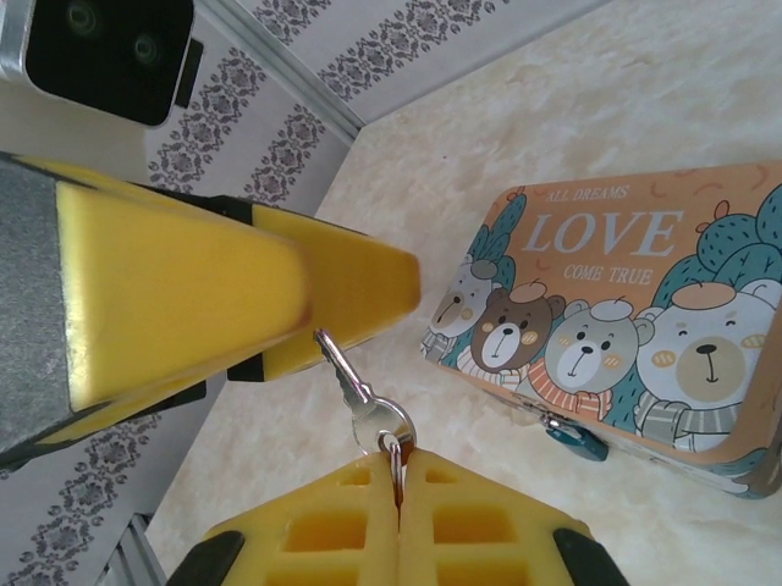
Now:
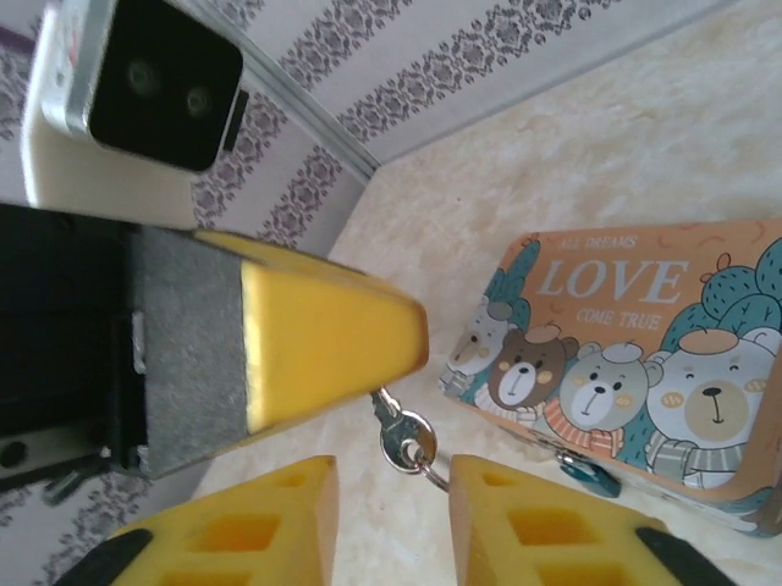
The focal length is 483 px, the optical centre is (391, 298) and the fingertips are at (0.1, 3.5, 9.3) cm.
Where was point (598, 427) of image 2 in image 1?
[584, 389]
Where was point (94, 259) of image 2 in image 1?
out of view
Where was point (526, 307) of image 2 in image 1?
[510, 264]
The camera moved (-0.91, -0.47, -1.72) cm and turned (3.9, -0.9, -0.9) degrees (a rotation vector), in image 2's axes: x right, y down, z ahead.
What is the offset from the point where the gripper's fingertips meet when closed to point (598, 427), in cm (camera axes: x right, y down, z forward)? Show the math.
Same point in image 1: (584, 389)
Lens distortion: small
Without the rotation = (584, 389) rotated by (-3.9, 0.9, 0.9) degrees = (594, 427)
Shift in x = 594 - 598 = -4 px, too small to triangulate
Estimated depth ≈ 21.9 cm
Right of the camera = (x - centre x) * depth / focal length = (598 - 391) * 21.9 / 483 = 9.4 cm
Down from the camera = (y - centre y) * depth / focal length = (427 - 298) * 21.9 / 483 = 5.8 cm
From the fingertips = (right, down, depth) - fingertips = (9.4, 5.8, 21.9) - (0.1, 3.5, 9.3) = (9.3, 2.3, 12.6) cm
Is that point where the fingertips would close? no
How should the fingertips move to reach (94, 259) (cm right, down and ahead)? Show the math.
Same point in image 1: out of view, so can't triangulate
Estimated depth ≈ 11.8 cm
Right of the camera = (x - centre x) * depth / focal length = (94 - 391) * 11.8 / 483 = -7.3 cm
Down from the camera = (y - centre y) * depth / focal length = (259 - 298) * 11.8 / 483 = -1.0 cm
From the fingertips = (right, down, depth) - fingertips = (-7.3, -1.0, 11.8) - (0.1, 3.5, 9.3) = (-7.4, -4.5, 2.5) cm
Is that point where the fingertips would close? no
